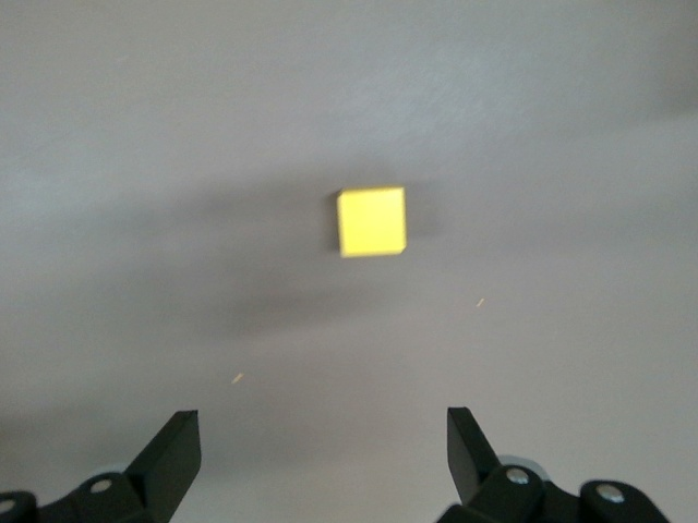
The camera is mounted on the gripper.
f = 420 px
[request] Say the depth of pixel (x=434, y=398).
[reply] 0.423 meters.
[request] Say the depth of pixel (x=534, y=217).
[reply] 0.377 meters.
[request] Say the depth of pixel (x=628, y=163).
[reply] 0.365 meters.
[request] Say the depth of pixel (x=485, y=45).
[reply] 0.341 meters.
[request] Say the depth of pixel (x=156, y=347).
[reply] 0.410 meters.
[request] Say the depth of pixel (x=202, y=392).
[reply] 0.423 meters.
